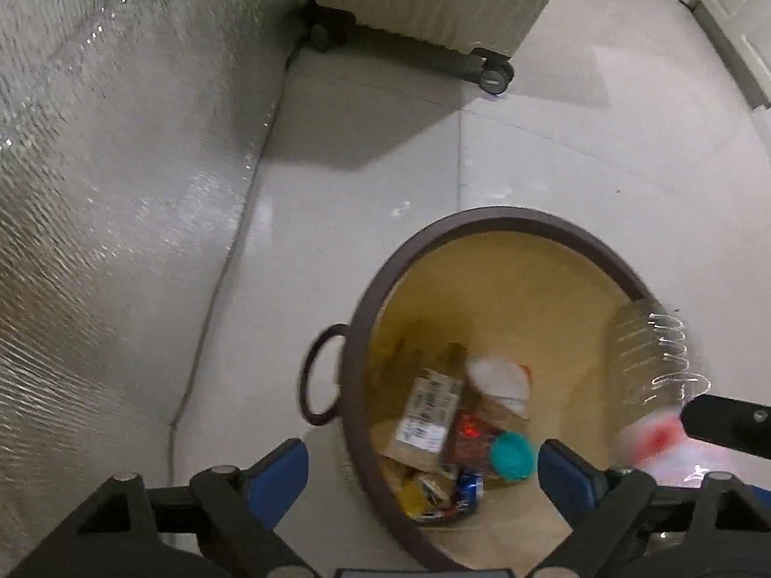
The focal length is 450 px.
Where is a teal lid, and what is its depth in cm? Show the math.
Pixel: (513, 456)
Endpoints: (491, 467), (532, 447)
Size in pixels = sqrt((532 - 491)^2 + (467 - 447)^2) = 46 px
Actual size ≈ 4.5 cm
Depth = focal length * actual size / size in pixels = 450 * 4.5 / 46 = 44.0 cm
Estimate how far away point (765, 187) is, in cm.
100.0
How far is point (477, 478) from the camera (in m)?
0.42
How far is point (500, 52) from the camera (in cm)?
62.4
